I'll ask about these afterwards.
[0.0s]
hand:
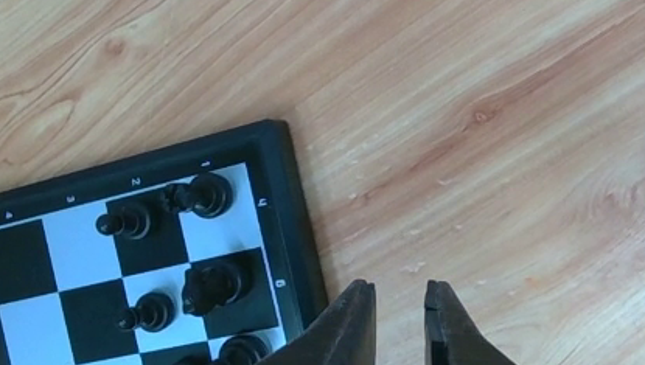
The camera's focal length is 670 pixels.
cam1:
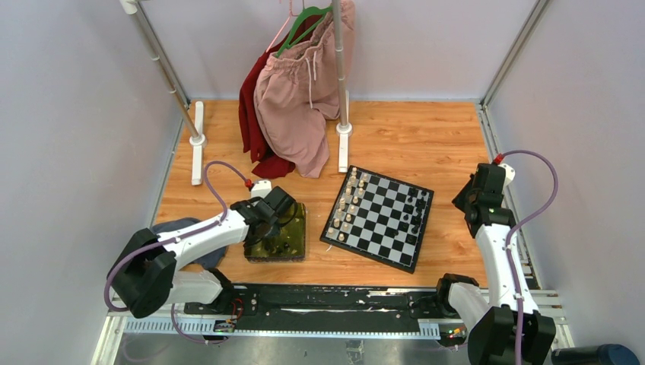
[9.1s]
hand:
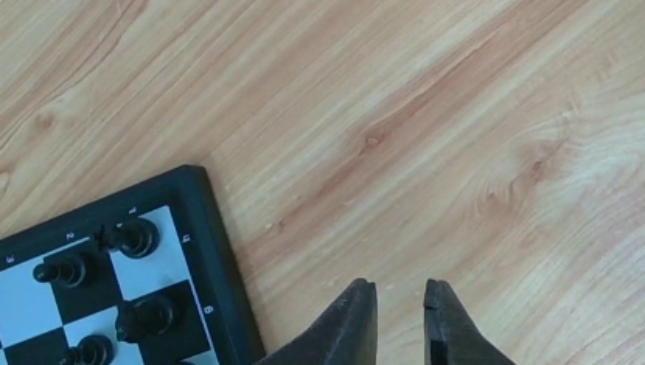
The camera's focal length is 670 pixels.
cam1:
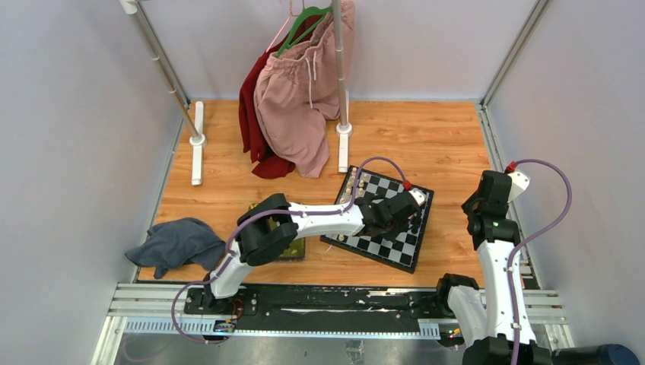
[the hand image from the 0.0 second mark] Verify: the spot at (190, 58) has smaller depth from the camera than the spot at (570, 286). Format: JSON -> {"answer": false}
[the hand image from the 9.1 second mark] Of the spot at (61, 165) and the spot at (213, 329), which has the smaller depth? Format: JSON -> {"answer": "spot at (213, 329)"}
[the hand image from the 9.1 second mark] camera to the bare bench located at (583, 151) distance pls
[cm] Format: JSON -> {"answer_cm": 26.1}
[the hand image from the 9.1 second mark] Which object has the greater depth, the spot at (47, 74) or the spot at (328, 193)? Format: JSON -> {"answer": "spot at (47, 74)"}
